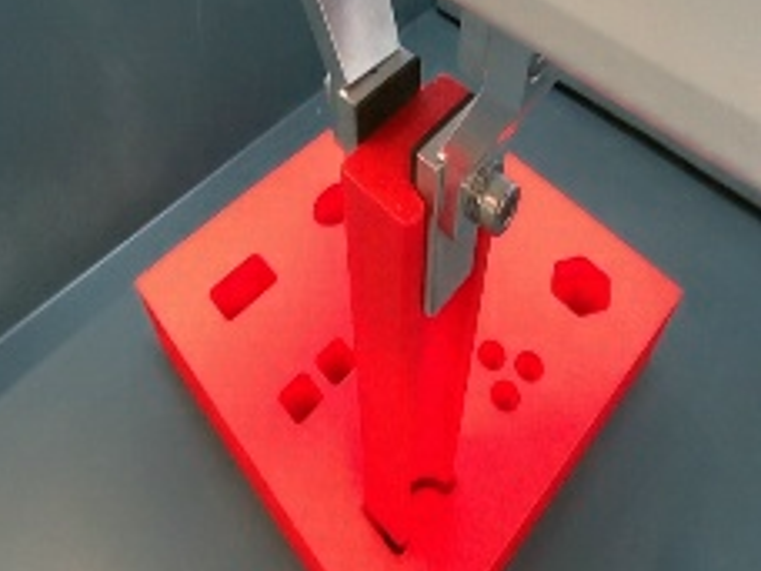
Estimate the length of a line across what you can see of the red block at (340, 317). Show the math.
Actual size ≈ 22.8 cm
Edge pixels: (223, 212), (546, 503)
Size in the image = √((546 − 223)² + (503 − 212)²) = 435 px
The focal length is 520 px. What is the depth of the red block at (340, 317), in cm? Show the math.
Distance = focal length × actual size ÷ size in the image = 520 × 22.8 ÷ 435 = 27.3 cm
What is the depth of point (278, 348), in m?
0.281
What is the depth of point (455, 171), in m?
0.116
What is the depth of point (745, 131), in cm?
6.3
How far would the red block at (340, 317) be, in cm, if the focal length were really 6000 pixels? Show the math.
Distance = focal length × actual size ÷ size in the image = 6000 × 22.8 ÷ 435 = 314.5 cm
